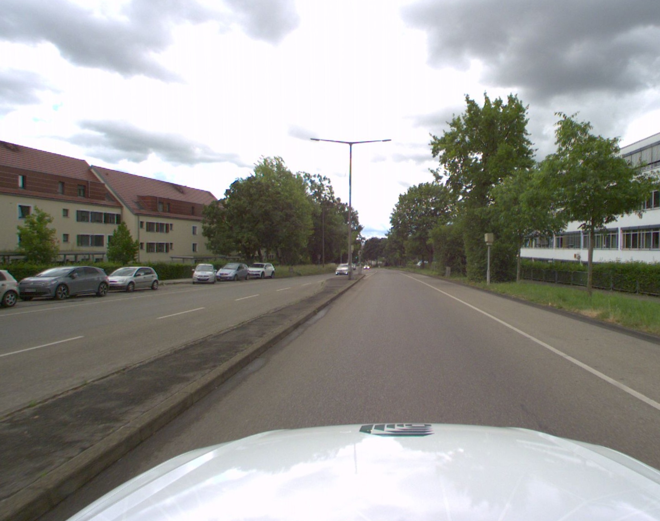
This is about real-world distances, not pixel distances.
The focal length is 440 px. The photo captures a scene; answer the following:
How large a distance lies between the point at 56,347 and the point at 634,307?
13.0 m

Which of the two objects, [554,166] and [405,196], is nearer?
[554,166]

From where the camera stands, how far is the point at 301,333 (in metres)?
9.63

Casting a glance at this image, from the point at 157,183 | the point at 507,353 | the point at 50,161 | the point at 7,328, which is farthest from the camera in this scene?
the point at 157,183

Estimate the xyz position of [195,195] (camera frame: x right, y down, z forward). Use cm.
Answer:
(-2318, -1140, 8226)

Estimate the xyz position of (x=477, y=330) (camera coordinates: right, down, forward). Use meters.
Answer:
(3.28, 1.52, 9.34)

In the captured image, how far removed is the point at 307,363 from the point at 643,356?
5.25 meters

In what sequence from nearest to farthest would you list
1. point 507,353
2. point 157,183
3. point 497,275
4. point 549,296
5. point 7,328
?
point 507,353
point 7,328
point 549,296
point 497,275
point 157,183

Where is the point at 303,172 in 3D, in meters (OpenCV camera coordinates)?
(-4.19, -15.76, 80.80)

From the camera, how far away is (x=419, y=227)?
63.5 meters

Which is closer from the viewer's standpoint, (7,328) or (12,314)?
(7,328)

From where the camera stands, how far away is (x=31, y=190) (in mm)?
50398

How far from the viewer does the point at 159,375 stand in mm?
5991

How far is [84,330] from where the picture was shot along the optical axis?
11.6 m

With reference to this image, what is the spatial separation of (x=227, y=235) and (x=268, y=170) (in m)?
14.9

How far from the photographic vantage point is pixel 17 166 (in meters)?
52.2

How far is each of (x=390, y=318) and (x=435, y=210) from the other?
181ft

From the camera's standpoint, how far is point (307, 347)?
26.7 feet

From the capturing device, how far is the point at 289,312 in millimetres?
12767

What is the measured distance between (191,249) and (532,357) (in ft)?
233

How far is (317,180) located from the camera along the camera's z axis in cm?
8003

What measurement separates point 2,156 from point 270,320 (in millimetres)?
53658
